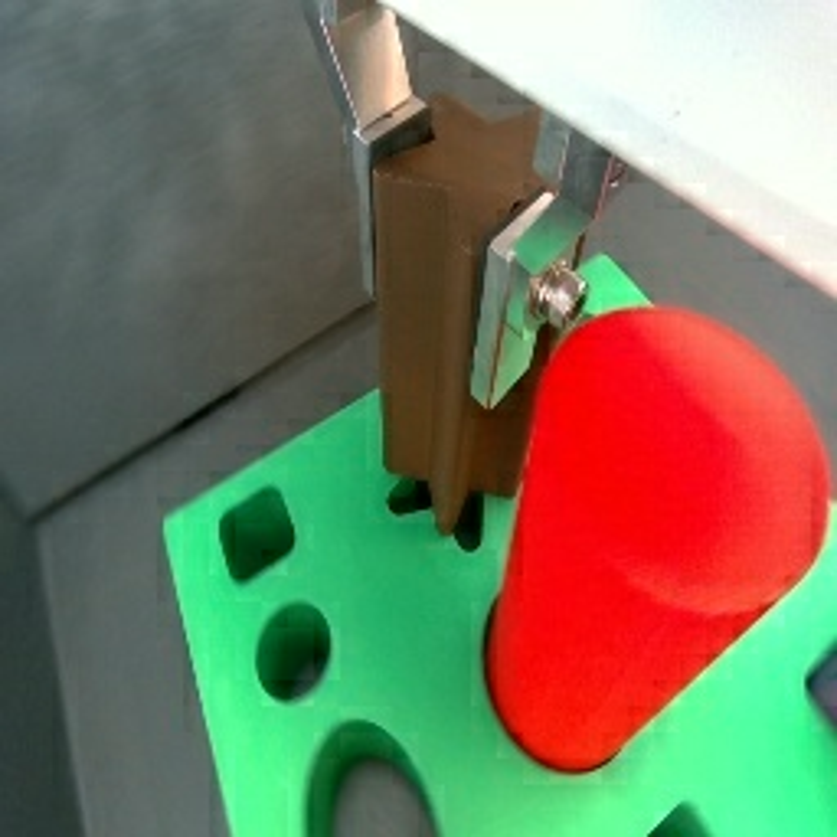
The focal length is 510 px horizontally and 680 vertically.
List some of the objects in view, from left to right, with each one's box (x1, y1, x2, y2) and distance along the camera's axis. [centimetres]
1. green shape sorter board: [167, 392, 837, 837]; 19.0 cm
2. red cylinder: [487, 307, 827, 772]; 8.6 cm

